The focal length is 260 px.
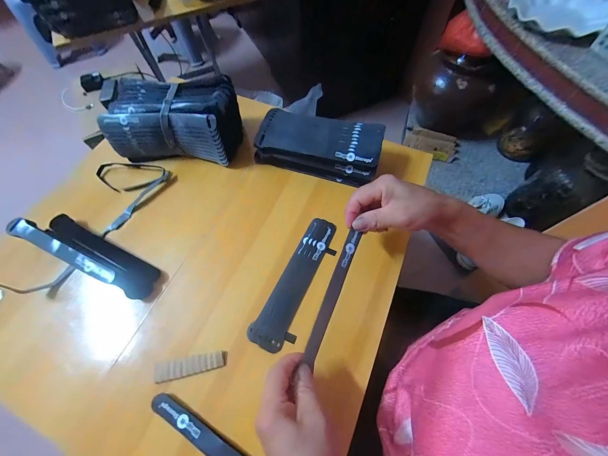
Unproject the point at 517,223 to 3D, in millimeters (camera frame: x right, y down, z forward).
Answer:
(623, -13, 745)

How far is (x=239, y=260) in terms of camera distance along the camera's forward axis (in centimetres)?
41.6

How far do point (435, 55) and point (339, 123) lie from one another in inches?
30.33

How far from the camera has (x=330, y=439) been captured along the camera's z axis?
0.670 feet

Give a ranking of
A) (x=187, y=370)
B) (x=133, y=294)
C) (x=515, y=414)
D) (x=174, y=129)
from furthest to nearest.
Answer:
(x=174, y=129)
(x=133, y=294)
(x=187, y=370)
(x=515, y=414)

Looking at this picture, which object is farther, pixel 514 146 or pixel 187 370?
pixel 514 146

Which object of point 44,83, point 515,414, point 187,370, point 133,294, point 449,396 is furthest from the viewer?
point 44,83

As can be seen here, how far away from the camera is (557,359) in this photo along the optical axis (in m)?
0.18

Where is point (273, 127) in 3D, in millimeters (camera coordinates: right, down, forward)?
(-51, -168, 427)

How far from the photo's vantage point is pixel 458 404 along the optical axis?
0.692 feet

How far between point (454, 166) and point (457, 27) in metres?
0.42

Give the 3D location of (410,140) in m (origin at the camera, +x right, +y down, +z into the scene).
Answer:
(0.439, -0.361, 1.049)

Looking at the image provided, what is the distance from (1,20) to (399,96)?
7.476 ft

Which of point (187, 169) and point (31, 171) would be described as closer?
point (187, 169)

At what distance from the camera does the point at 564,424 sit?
0.525 feet

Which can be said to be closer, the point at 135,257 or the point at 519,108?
the point at 135,257

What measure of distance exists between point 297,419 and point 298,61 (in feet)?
4.34

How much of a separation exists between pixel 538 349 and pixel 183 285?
399mm

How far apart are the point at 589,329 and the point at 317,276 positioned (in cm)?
27.2

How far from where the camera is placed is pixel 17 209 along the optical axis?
1682 millimetres

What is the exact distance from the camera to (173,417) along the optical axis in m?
0.29

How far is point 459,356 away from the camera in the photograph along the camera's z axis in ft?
0.76

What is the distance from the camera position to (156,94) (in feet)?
1.43
